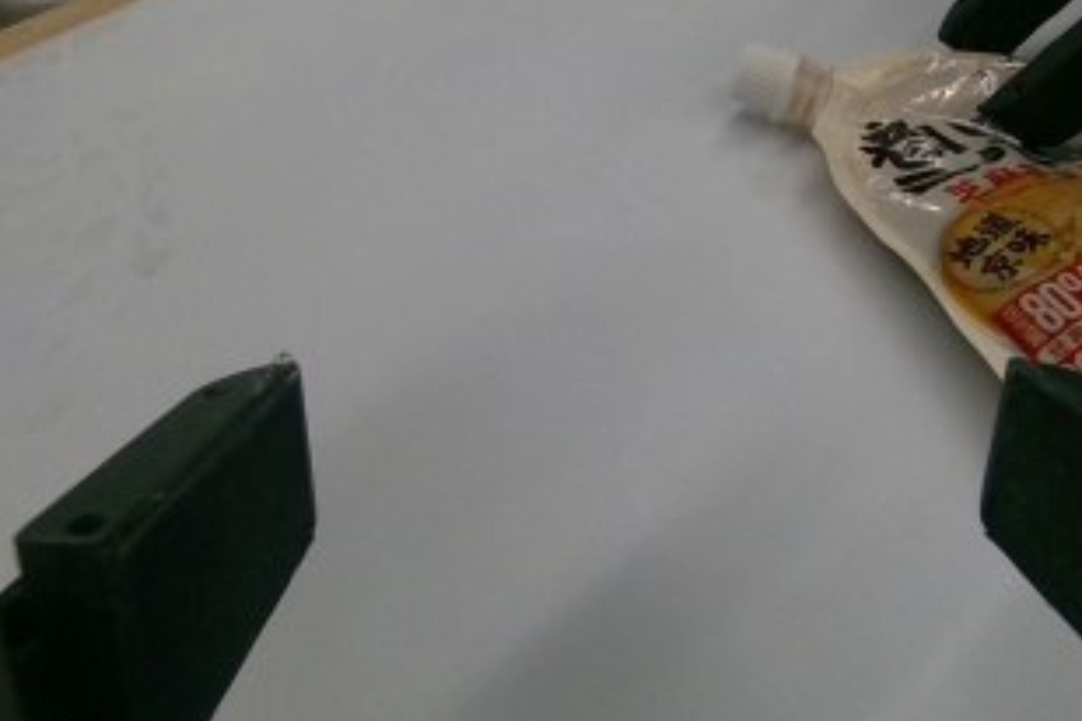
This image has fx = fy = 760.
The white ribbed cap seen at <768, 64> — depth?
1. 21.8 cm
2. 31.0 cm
1.
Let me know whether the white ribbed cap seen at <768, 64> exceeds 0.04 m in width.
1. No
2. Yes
1.
